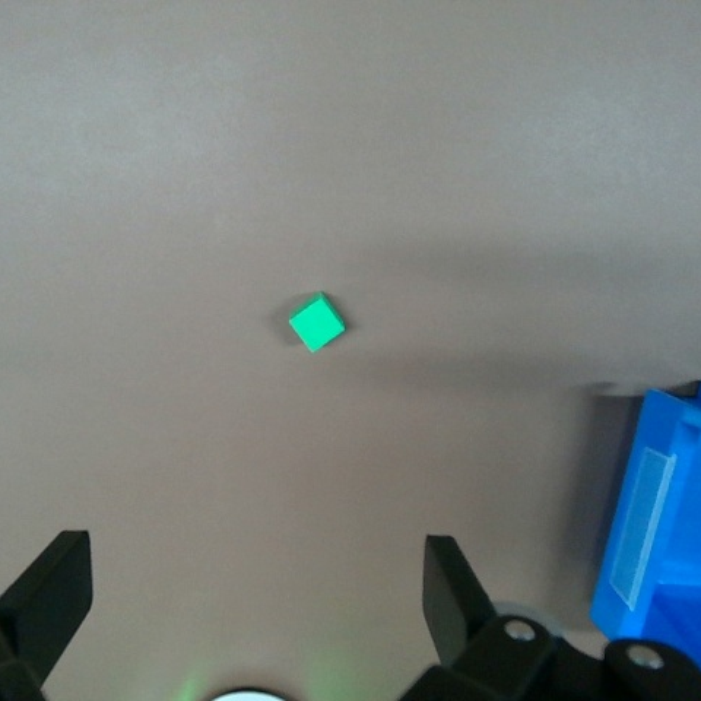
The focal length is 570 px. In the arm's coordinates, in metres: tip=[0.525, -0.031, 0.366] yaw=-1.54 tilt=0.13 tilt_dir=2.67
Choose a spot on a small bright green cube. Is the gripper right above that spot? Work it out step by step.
Small bright green cube: at (316, 322)
Where the gripper would land: (306, 347)
Error right in the image: about 0.009 m
Error up in the image: about 0.024 m
Image right, in the arm's axes = (cos(yaw), sin(yaw)) = (cos(-1.54), sin(-1.54)) = (0.031, -1.000)
Image up, in the arm's axes = (-sin(yaw), cos(yaw)) = (1.000, 0.031)
Move = error right * image right + error up * image up = 0.009 * (0.031, -1.000) + 0.024 * (1.000, 0.031) = (0.024, -0.008) m
New position = tip + move = (0.525, -0.031) + (0.024, -0.008) = (0.549, -0.039) m
Distance to move = sqrt(0.024^2 + (-0.008)^2) = 0.025 m
Lined up (within 0.02 m)? 0.025 >= 0.02, so no
